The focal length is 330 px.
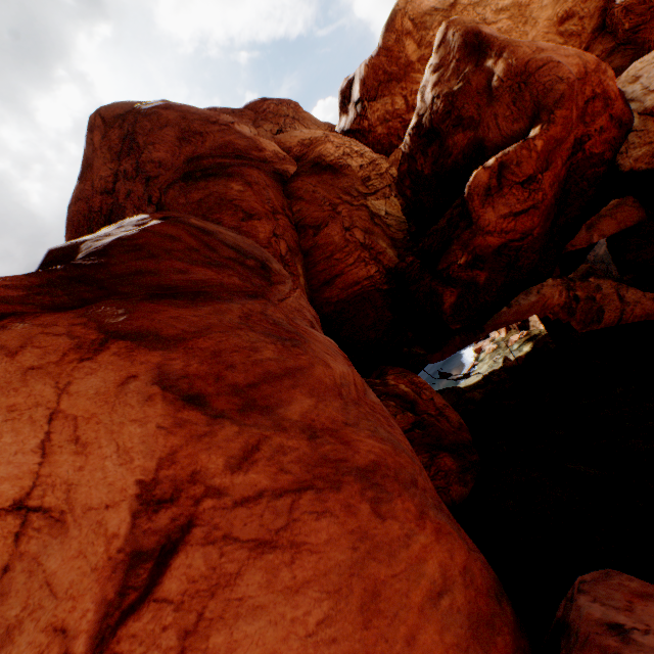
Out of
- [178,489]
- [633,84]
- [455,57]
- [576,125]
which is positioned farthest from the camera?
[633,84]

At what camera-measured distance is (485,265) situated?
51.0ft

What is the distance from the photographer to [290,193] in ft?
67.7

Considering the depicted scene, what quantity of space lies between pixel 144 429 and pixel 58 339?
9.64 feet

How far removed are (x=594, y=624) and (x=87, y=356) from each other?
10799 mm

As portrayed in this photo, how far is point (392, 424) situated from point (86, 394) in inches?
286

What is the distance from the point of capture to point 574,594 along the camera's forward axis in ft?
22.7

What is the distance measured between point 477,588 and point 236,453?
5715 mm

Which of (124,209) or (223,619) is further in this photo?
(124,209)

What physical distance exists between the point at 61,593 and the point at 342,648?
4393mm

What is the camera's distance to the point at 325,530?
19.5 feet

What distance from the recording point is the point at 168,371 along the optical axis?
6.85 meters

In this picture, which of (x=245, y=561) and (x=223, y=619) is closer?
(x=223, y=619)

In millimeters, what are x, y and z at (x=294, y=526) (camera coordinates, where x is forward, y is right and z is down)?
(5891, -580, 3599)

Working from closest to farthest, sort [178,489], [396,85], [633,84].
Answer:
[178,489]
[633,84]
[396,85]

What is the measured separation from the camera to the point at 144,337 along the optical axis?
717cm

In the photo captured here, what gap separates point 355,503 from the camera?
6.35 metres

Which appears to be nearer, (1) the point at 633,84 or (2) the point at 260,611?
(2) the point at 260,611

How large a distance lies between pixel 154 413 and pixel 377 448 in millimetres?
4709

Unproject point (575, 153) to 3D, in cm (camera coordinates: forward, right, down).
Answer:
(1487, 1131, -787)

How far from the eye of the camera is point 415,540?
645 centimetres

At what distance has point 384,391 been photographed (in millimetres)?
16406

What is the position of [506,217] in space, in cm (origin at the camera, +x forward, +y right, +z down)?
(1391, 763, -467)
